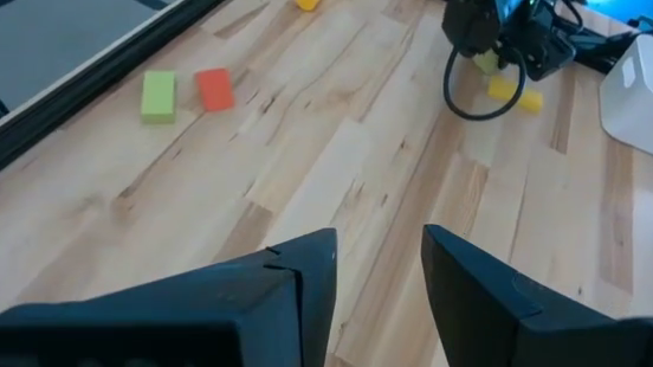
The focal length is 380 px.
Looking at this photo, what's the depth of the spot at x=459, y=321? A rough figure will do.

3 inches.

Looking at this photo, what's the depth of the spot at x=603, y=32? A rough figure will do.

25 inches.

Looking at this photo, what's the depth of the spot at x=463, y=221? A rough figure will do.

15 inches.

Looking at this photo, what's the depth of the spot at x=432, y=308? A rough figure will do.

4 inches.

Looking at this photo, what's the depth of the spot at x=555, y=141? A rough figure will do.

19 inches.

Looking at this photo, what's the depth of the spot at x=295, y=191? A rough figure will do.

15 inches.

